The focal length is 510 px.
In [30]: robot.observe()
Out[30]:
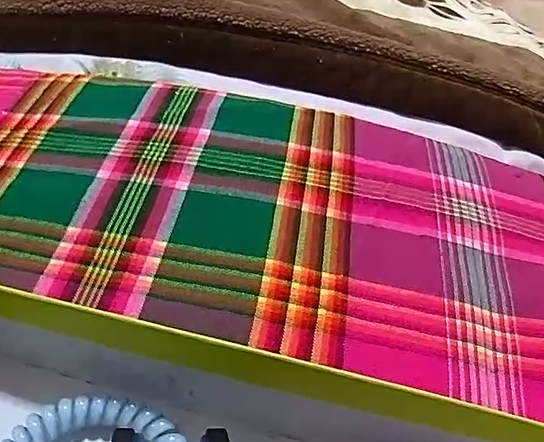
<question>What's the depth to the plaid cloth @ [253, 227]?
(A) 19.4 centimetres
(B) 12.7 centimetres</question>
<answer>A</answer>
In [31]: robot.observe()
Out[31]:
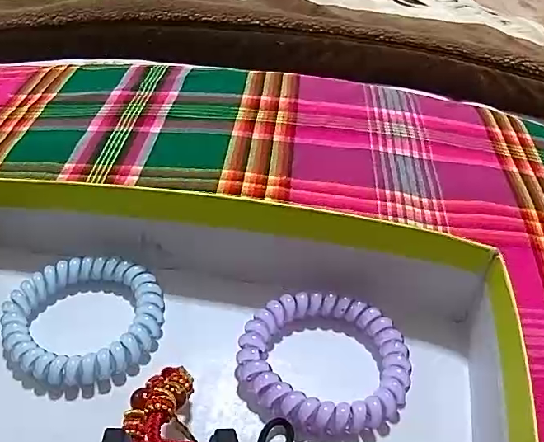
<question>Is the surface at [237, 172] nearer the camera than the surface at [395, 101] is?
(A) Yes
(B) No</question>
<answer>A</answer>
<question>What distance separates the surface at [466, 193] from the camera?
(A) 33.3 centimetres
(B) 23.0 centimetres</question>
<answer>B</answer>
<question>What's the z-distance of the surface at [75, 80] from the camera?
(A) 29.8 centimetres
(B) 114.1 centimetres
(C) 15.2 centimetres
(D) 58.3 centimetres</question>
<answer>A</answer>
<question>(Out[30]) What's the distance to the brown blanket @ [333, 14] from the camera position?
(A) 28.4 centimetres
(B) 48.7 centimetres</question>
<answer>B</answer>
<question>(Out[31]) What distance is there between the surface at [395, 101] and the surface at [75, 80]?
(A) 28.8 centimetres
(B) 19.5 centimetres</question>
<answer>B</answer>
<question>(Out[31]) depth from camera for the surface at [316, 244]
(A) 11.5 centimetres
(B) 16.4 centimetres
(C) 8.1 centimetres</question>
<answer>B</answer>
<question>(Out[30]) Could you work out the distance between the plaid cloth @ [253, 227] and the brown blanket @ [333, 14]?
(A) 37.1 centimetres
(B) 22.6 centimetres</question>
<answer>A</answer>
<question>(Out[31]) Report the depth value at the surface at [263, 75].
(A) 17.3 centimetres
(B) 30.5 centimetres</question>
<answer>B</answer>
